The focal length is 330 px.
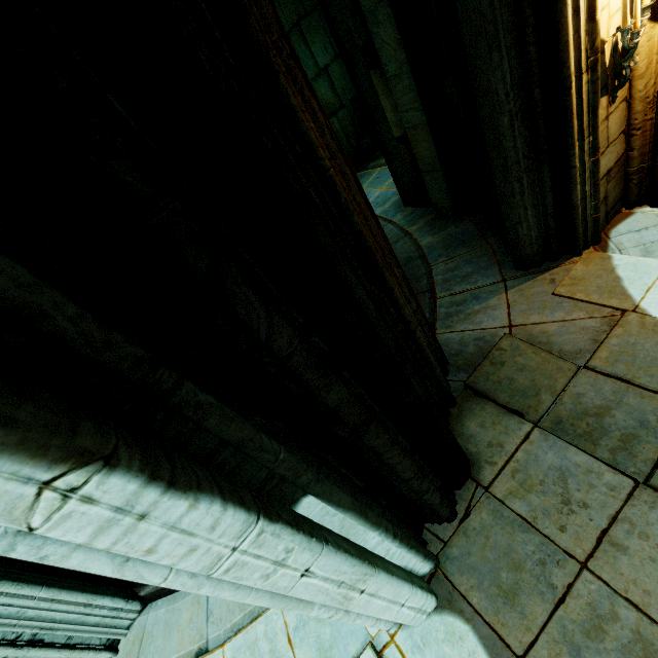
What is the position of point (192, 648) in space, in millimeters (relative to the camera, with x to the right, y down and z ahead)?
(-1454, 3407, 3512)

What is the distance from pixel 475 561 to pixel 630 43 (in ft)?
15.7

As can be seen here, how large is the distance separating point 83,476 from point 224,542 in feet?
1.96

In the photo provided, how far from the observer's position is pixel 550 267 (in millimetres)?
4301

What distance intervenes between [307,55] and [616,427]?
10.3 meters

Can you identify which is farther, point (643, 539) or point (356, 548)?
point (643, 539)

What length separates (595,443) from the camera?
9.43ft

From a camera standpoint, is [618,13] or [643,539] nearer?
[643,539]

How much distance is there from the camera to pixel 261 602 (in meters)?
1.72

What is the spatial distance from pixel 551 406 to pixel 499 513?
1.16 meters

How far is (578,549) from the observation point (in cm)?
250

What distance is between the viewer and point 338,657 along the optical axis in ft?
9.31

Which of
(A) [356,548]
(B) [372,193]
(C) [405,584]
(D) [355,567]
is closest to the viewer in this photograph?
(D) [355,567]

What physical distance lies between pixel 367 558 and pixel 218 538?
1.20 m

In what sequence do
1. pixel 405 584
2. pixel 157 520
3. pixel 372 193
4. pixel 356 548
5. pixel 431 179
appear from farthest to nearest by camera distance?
1. pixel 372 193
2. pixel 431 179
3. pixel 405 584
4. pixel 356 548
5. pixel 157 520

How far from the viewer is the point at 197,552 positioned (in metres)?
1.18

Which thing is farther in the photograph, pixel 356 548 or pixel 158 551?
pixel 356 548

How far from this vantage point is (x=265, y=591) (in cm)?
173

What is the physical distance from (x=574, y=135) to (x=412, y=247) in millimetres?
3068

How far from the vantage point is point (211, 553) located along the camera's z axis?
4.00 ft

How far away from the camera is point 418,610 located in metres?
2.55

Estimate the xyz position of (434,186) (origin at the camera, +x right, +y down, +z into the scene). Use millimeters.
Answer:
(1908, -2578, 5957)

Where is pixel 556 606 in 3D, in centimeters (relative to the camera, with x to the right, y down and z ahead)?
(165, 201, 239)
